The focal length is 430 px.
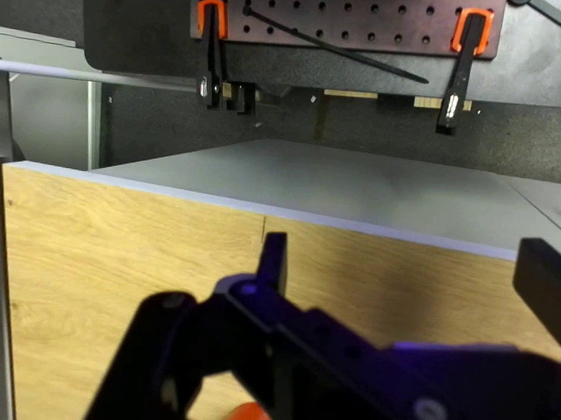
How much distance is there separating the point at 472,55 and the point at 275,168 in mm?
400

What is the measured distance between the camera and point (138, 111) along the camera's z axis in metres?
1.66

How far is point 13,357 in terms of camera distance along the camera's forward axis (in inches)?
21.03

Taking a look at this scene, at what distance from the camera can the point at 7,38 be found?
1216mm

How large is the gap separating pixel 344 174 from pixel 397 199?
191mm

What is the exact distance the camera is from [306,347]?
3.40 inches

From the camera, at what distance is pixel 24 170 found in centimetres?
47.1

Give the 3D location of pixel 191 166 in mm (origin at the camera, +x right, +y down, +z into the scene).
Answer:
(-133, -65, 656)

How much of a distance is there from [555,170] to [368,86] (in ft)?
3.59

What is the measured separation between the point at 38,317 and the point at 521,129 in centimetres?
132.1

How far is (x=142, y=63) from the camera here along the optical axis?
55.2 cm

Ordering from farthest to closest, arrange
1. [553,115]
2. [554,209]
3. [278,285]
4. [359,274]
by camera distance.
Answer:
[553,115], [554,209], [359,274], [278,285]

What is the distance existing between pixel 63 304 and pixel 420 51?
1.542 ft

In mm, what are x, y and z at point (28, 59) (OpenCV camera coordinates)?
(-714, -430, 1281)

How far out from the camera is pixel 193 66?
52.9 cm

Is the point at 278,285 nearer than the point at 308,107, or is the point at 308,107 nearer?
the point at 278,285

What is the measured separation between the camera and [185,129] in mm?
1610

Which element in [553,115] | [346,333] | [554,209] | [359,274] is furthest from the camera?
[553,115]

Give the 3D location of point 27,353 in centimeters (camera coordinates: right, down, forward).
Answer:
(-29.3, 16.8, 52.5)

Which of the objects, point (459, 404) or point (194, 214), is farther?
point (194, 214)

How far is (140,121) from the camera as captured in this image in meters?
1.66

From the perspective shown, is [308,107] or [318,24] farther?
[308,107]

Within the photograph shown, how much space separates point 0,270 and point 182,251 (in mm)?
246
